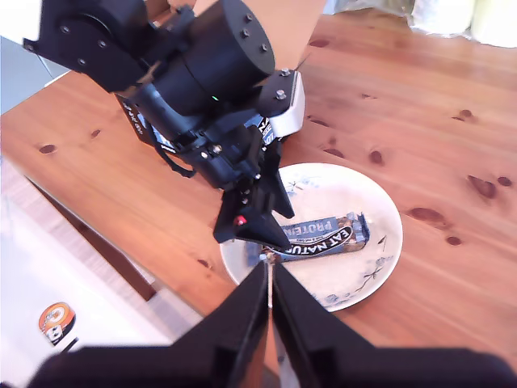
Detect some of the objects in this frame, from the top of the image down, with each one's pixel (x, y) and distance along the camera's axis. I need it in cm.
- cardboard box: [288, 25]; 51.7 cm
- white floral plate: [315, 191]; 46.0 cm
- orange round sticker: [57, 320]; 39.6 cm

